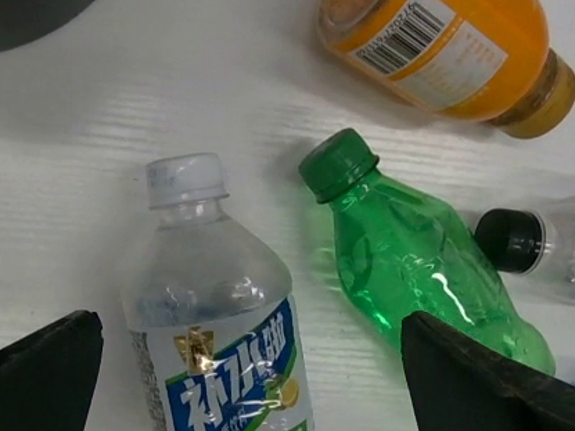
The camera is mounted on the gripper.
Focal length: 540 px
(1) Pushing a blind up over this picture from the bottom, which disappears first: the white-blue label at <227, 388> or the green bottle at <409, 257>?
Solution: the white-blue label
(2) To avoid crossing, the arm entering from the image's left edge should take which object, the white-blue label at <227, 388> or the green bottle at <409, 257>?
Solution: the white-blue label
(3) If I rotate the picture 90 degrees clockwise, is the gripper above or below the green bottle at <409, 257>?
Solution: above
